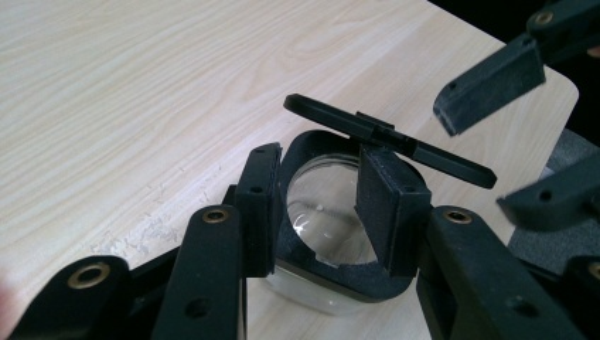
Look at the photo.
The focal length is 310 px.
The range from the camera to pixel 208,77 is 28.7 cm.
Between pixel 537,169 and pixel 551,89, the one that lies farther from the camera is pixel 551,89.
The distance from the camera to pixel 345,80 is 30.8 cm.
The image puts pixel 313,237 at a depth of 21.9 cm.
